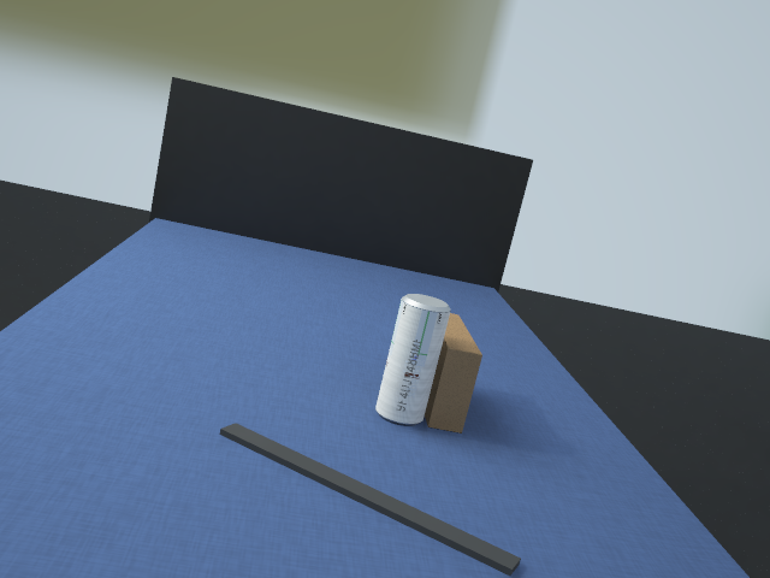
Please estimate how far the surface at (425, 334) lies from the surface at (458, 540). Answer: 24.2cm
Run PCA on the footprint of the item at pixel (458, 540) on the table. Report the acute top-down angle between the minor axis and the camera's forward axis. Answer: 29°
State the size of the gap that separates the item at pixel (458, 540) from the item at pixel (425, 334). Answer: 15.0cm
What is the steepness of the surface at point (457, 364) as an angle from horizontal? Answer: 90°
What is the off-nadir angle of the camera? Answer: 77°
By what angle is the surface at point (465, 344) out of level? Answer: 1°
